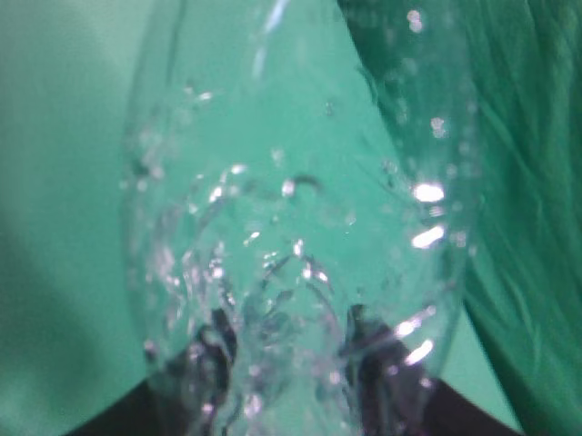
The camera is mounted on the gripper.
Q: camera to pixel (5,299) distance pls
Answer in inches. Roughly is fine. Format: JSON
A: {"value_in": 7}
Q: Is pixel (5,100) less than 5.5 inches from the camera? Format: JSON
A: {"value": false}
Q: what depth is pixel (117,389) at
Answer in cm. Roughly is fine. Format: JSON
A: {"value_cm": 19}
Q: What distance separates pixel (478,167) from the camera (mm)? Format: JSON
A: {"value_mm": 381}
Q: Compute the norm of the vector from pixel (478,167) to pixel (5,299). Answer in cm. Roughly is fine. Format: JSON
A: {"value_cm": 35}
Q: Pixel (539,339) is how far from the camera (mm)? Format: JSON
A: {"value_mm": 383}
